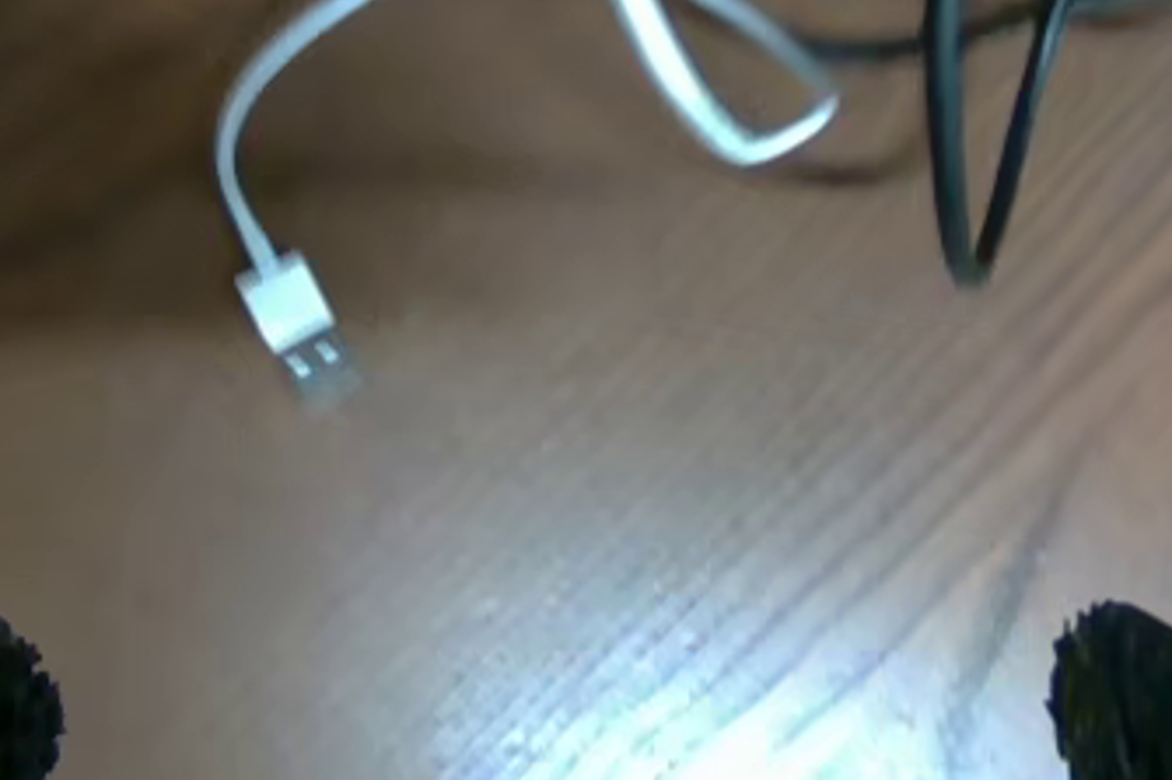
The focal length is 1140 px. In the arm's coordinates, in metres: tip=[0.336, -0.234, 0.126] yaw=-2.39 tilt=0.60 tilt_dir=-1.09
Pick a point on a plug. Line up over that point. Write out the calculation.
Plug: pixel (281, 292)
Spot straight below the gripper: (425, 527)
Offset right in the picture ≈ -0.029 m
Offset up in the picture ≈ 0.045 m
Picture right, in the arm's axes = (cos(yaw), sin(yaw)) = (cos(-2.39), sin(-2.39)) = (-0.731, -0.683)
Picture up, in the arm's axes = (-sin(yaw), cos(yaw)) = (0.683, -0.731)
Move = offset right · picture right + offset up · picture up = -0.029 · (-0.731, -0.683) + 0.045 · (0.683, -0.731) = (0.052, -0.013) m
New position = tip + move = (0.336, -0.234) + (0.052, -0.013) = (0.388, -0.247) m
Length of the move = √(0.052² + (-0.013)²) = 0.054 m
Lined up before the move (within 0.02 m)? 0.054 ≥ 0.02, so no
